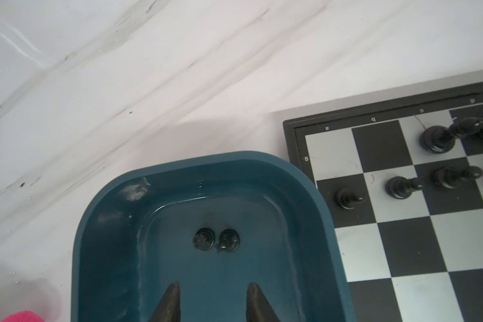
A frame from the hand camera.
In the photo, which way is toward the black chessman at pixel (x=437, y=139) for the gripper, vertically speaking?
Up.
Would the board at pixel (x=433, y=250) have to shift to the right or to the left to be centred horizontally in the shot?
Left.
Which way does the board at pixel (x=433, y=250) have to go in the picture to reach the black pawn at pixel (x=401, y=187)? Up or down?
Up.
